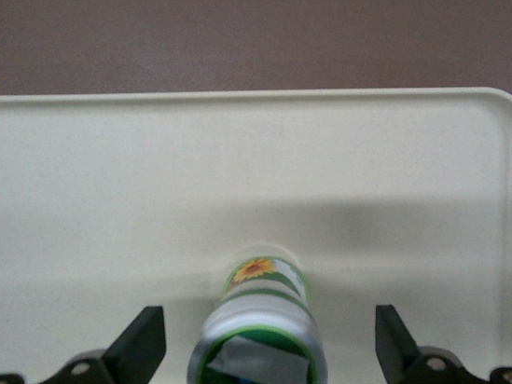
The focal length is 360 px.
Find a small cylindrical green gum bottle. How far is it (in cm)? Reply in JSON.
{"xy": [260, 335], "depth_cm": 13.4}
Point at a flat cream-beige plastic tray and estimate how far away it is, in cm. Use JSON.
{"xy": [123, 175], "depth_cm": 21.1}
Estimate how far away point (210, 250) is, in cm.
21.7
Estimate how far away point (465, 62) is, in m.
0.215
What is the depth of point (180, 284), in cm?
21.8
